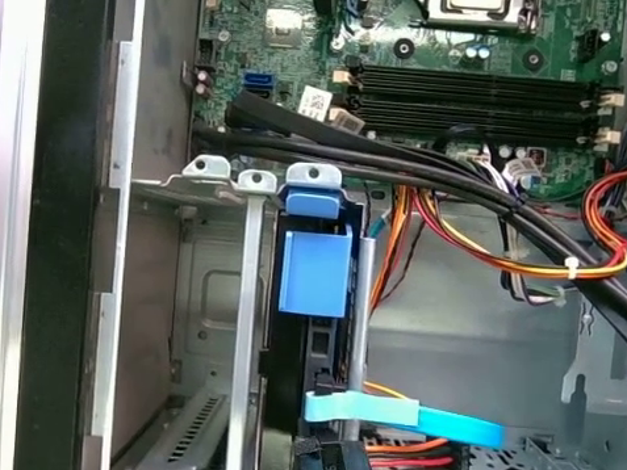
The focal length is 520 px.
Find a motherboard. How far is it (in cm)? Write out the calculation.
Location: (435, 33)
Opposite edges: (200, 39), (619, 68)
Apparent size = sqrt((619 - 200)**2 + (68 - 39)**2) = 420 px
Actual size ~ 24.4 cm
Depth = focal length * actual size / apparent size = 520 * 24.4 / 420 = 30.2 cm
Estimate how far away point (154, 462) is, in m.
0.211
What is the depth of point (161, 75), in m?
0.246
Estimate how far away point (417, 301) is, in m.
0.324
